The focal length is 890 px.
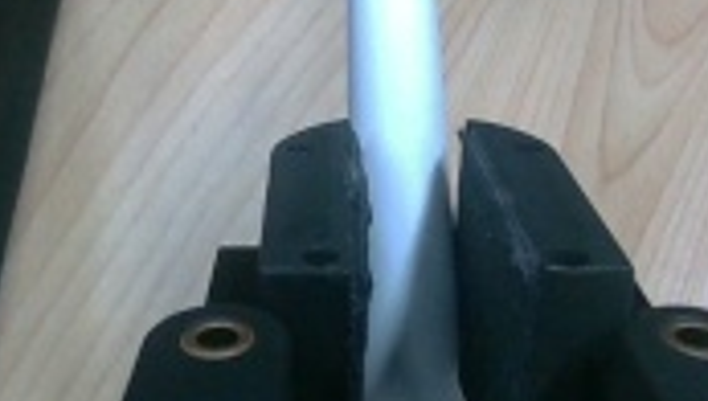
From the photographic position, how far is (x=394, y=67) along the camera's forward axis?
116 millimetres

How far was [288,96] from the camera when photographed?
8.88 inches

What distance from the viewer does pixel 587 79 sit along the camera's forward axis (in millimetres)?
226

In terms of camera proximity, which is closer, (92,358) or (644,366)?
(644,366)

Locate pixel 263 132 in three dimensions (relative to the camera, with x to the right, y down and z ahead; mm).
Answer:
(-22, -17, 220)

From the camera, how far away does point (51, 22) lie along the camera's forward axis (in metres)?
0.232

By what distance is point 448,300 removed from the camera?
0.331 feet

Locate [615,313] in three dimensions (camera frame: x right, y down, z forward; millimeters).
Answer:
(22, 10, 78)

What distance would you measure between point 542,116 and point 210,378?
0.166 meters

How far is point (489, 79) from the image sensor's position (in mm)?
227

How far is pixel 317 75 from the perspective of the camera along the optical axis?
229mm

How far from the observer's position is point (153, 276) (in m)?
0.200

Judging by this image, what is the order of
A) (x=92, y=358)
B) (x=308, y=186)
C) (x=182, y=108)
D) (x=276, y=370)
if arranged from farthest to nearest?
(x=182, y=108)
(x=92, y=358)
(x=308, y=186)
(x=276, y=370)

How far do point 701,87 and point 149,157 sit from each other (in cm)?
13.9

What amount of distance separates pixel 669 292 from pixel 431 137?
0.106m

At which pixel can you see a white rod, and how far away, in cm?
[390,26], 12.0 cm

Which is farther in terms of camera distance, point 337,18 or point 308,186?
point 337,18

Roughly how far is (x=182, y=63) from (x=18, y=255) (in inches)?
2.57
